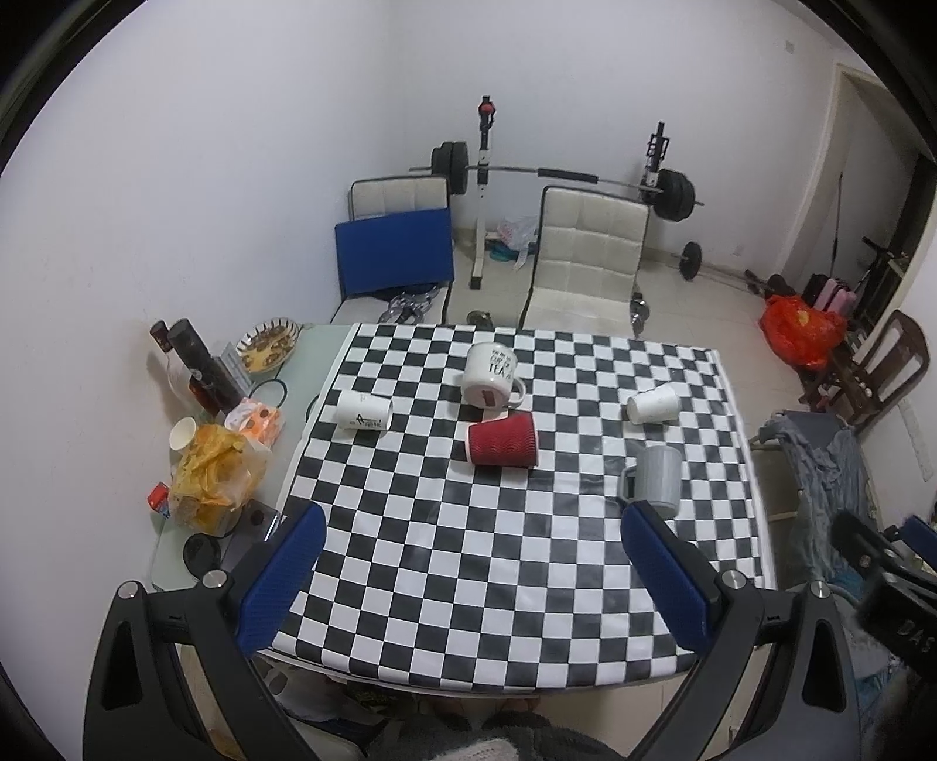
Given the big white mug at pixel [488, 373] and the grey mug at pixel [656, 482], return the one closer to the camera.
the grey mug

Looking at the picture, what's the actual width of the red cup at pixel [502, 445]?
7.4 centimetres

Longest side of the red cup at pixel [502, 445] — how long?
10.3 centimetres

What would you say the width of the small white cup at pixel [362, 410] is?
6.2 centimetres

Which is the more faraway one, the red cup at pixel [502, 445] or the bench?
the red cup

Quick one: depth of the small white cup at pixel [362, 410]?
57.6 centimetres

